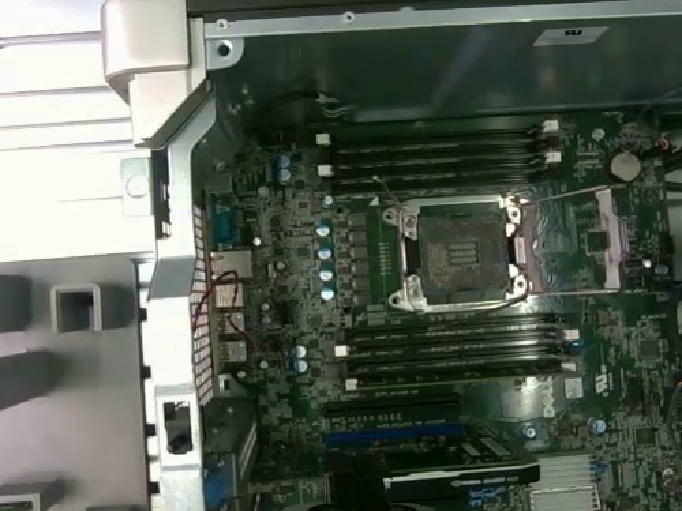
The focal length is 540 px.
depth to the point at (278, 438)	0.348 metres
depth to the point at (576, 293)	0.365 metres
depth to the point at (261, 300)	0.353 metres
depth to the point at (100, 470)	0.353 metres
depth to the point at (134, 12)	0.208 metres
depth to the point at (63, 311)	0.326 metres
